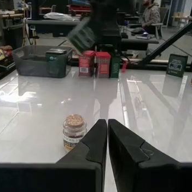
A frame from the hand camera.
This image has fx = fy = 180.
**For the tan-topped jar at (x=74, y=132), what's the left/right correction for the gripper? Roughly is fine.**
0.04 m left.

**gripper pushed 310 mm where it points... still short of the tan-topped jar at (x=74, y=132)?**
Nope.

